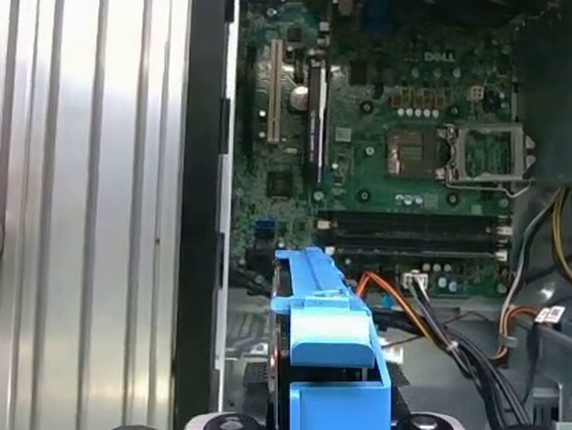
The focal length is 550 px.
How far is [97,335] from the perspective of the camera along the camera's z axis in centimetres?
47.8

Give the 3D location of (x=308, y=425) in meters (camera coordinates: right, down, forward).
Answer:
(0.005, 0.044, 0.117)

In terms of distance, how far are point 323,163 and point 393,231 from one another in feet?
0.325

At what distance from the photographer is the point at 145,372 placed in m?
0.477

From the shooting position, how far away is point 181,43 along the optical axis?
0.478 meters

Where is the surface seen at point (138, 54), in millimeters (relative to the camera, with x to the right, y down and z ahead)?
(-131, -142, 477)

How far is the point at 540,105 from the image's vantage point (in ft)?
1.402

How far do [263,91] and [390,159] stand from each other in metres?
0.121

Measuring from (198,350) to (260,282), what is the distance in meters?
0.121

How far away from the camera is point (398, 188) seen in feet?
1.509

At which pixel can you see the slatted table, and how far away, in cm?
[78,185], 47.7 cm

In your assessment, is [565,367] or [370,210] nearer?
[565,367]

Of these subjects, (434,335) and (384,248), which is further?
(384,248)

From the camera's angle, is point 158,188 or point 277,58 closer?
point 277,58

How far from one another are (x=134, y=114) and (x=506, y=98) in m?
0.321

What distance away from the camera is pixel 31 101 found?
18.82 inches

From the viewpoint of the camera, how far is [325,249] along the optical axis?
0.437 metres

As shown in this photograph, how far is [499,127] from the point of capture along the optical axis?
44.8 centimetres
